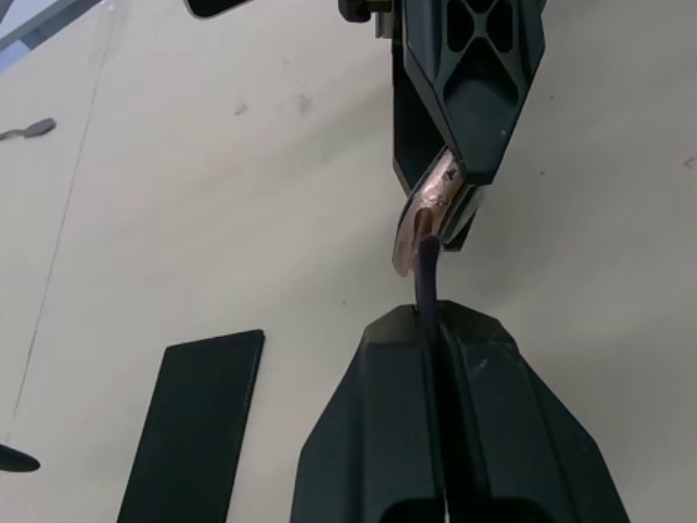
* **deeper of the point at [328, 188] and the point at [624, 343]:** The point at [328, 188]
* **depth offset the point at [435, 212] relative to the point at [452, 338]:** 3.7 centimeters
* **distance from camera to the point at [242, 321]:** 28.6 centimeters
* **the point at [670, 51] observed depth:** 23.9 centimeters
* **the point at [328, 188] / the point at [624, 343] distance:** 17.1 centimeters
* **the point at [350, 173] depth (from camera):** 30.1 centimeters
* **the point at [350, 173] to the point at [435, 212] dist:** 19.1 centimeters
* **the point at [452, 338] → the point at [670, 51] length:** 22.7 centimeters
